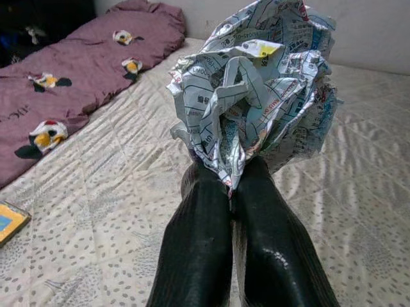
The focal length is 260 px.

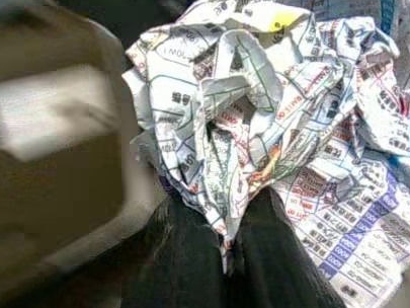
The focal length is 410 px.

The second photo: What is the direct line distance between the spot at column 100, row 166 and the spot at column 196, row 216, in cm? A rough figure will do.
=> 31
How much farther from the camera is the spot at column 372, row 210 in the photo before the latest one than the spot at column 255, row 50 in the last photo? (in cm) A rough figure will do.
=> 46
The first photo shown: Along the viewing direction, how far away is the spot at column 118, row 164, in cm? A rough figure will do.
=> 62
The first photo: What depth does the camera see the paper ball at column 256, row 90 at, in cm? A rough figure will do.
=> 9
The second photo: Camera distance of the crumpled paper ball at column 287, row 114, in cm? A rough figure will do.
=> 9
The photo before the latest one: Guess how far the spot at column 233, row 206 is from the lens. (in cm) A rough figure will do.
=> 8
